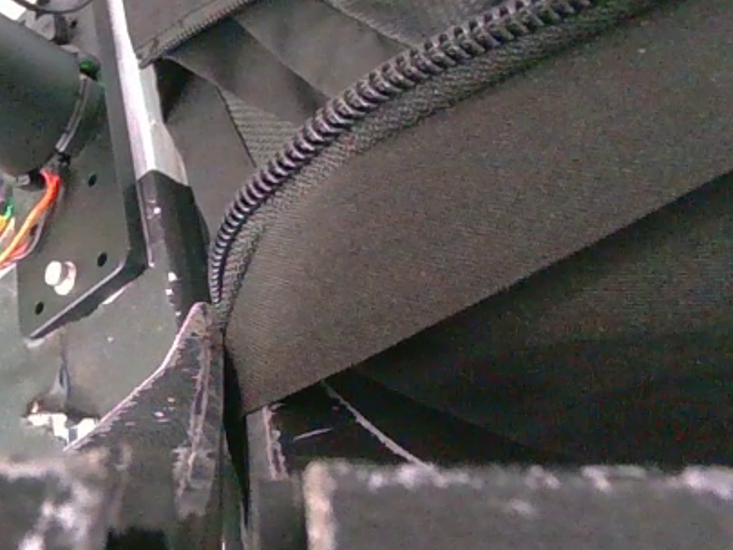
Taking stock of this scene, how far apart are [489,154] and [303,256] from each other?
3.2cm

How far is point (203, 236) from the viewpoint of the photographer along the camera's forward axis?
287 mm

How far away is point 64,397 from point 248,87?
136 millimetres

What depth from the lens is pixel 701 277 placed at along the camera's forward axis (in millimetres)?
157

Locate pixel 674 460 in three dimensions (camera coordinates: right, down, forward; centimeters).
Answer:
(5.8, 3.5, 16.2)

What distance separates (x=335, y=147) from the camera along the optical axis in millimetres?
121

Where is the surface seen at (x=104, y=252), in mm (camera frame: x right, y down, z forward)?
(-101, -9, 289)

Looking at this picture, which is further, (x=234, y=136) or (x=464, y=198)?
(x=234, y=136)

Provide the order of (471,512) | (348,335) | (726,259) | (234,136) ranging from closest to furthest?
1. (471,512)
2. (348,335)
3. (726,259)
4. (234,136)

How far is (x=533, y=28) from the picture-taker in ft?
0.397

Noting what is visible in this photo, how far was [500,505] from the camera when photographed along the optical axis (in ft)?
0.115

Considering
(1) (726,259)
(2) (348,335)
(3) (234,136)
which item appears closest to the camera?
(2) (348,335)

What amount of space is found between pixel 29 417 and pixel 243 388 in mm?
222

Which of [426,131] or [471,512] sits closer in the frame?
[471,512]

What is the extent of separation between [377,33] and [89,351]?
15.8 cm

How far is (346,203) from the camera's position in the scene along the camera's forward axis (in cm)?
11.8

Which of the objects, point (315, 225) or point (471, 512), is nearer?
point (471, 512)

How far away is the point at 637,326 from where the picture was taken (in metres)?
0.160

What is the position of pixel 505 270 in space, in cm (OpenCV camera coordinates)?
(1.9, -0.1, 11.6)

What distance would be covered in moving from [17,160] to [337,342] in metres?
0.252

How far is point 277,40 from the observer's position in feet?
0.825

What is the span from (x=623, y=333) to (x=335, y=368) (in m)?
0.074

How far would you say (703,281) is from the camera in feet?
0.515
